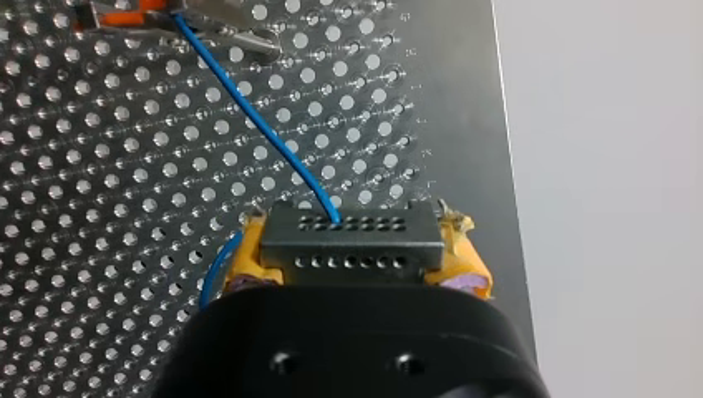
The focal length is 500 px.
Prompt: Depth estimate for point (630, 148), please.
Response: about 31.1cm

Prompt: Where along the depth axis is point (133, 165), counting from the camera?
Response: about 32.4cm

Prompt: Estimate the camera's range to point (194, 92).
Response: about 31.0cm

